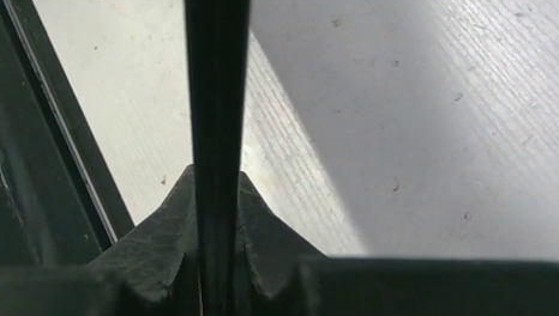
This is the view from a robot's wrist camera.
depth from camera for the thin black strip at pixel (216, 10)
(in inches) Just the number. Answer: 2.1
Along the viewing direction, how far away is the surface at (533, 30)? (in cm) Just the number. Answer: 27.2
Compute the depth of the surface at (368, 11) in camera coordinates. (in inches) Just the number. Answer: 12.0
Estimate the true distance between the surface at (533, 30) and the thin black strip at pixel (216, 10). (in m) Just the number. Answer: 0.261
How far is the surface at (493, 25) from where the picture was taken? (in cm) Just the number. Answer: 27.9
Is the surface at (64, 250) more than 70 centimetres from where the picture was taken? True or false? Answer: False
